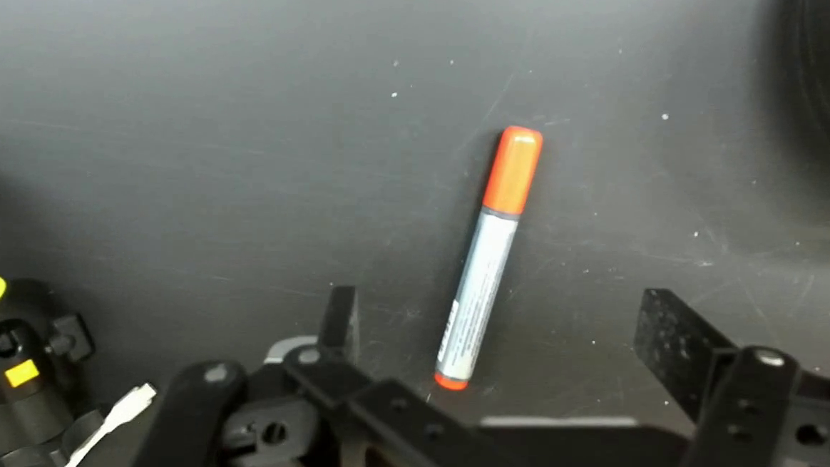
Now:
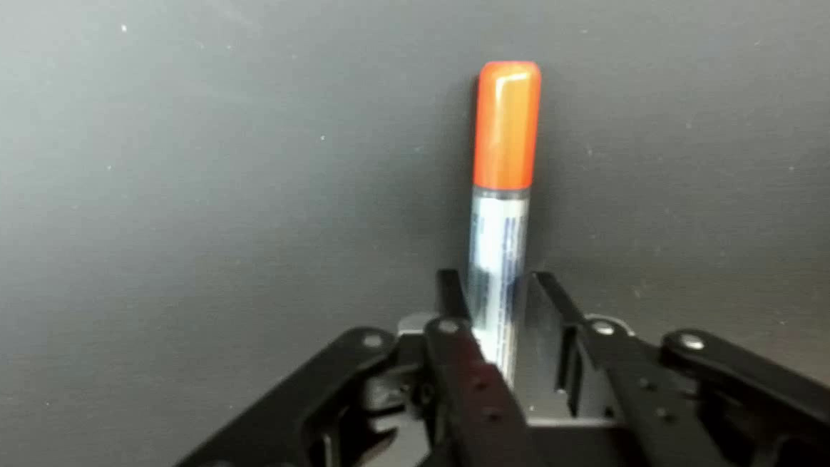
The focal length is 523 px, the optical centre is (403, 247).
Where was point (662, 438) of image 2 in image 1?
on the gripper
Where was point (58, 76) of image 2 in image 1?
out of view
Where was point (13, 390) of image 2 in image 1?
out of view
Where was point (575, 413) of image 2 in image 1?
on the gripper
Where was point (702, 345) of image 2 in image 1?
on the gripper
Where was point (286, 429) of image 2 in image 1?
on the gripper
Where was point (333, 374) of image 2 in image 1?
on the gripper
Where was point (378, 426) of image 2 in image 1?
on the gripper
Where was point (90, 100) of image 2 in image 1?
out of view
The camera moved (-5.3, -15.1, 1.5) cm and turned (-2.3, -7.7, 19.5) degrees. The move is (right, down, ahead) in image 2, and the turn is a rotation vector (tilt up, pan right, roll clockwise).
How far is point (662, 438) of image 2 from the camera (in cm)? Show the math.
Match in image 1: it moves with the camera, so can't triangulate
Depth ~ 8.3 cm
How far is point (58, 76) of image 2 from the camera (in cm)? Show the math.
Match in image 1: out of view, so can't triangulate
Depth ~ 16.5 cm
